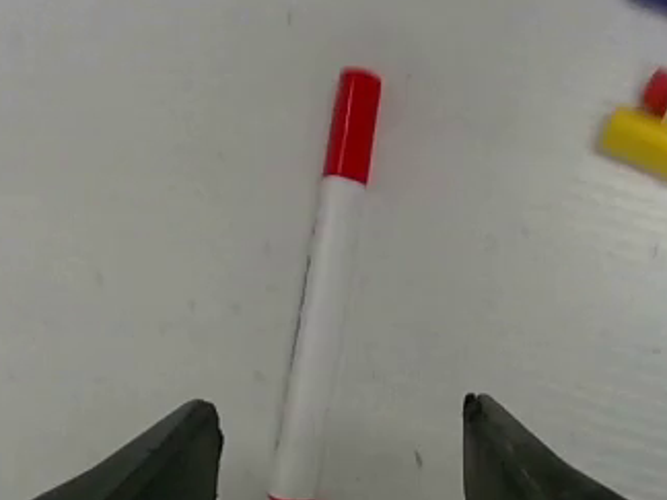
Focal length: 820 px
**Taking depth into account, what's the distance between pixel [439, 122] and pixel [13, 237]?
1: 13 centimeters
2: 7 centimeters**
1

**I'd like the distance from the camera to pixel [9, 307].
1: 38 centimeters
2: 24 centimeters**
2

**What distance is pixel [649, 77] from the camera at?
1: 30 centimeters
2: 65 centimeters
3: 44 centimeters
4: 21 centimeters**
4

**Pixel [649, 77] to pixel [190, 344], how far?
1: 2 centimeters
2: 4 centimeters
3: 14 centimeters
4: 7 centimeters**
3

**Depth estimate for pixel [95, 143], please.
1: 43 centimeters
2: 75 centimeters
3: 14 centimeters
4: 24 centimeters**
4

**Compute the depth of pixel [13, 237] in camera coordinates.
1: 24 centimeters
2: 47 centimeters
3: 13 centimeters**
1

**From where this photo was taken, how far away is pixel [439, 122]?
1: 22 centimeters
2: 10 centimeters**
1

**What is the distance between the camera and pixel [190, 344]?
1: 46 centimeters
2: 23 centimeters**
2

